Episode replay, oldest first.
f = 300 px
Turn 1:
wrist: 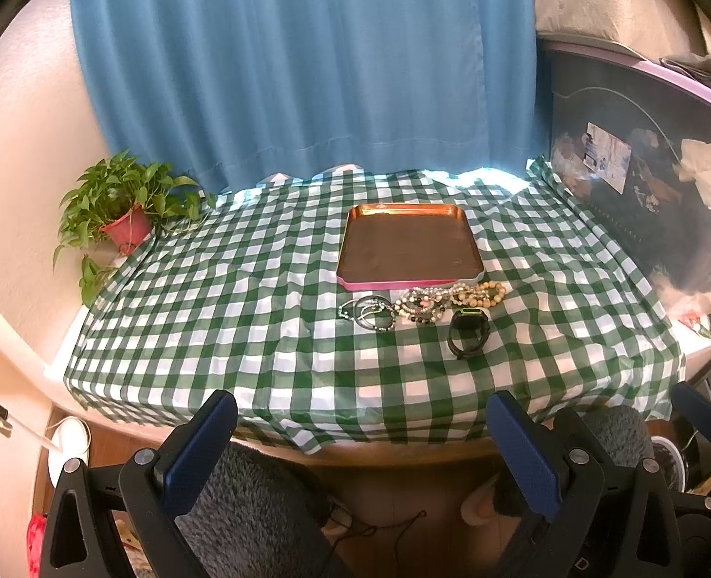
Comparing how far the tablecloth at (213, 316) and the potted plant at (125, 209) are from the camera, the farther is the potted plant.
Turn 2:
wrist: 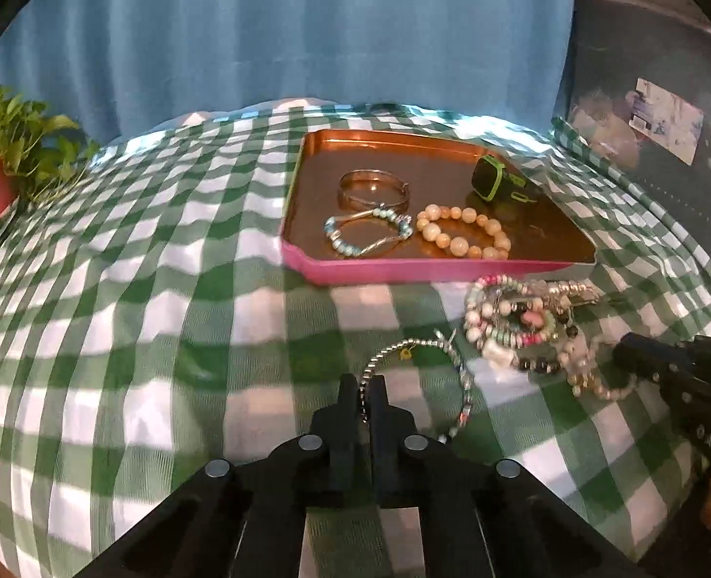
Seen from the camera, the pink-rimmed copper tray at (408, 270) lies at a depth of 17 centimeters.
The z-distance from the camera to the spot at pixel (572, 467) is 10 centimeters.
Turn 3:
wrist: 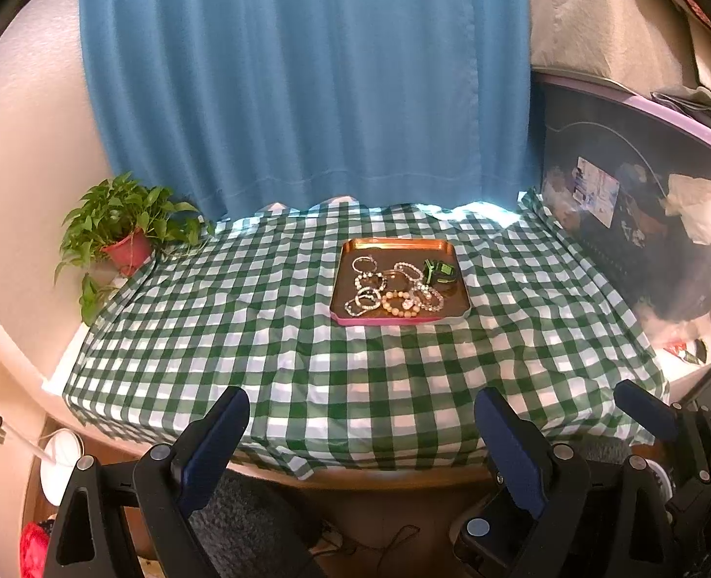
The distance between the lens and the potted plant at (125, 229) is 63 centimeters.
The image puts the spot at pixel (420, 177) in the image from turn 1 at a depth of 77 centimeters.
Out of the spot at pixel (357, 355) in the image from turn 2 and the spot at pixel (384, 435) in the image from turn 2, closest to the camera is the spot at pixel (384, 435) in the image from turn 2.
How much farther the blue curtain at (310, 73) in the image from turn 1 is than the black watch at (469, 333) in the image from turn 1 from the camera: 19 centimeters.
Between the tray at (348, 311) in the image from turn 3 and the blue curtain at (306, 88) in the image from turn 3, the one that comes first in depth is the tray.
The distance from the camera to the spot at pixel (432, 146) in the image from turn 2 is 35 centimeters.
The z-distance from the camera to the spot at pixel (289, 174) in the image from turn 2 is 28 centimeters.
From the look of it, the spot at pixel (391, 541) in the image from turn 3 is 58 centimeters from the camera.
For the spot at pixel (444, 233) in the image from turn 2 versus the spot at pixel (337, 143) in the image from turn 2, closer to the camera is the spot at pixel (444, 233) in the image from turn 2.
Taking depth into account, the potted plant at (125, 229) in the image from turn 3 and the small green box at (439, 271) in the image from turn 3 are 82 centimeters apart.
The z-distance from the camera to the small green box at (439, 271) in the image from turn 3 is 59 centimeters.
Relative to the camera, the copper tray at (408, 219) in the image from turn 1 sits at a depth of 63 centimeters.
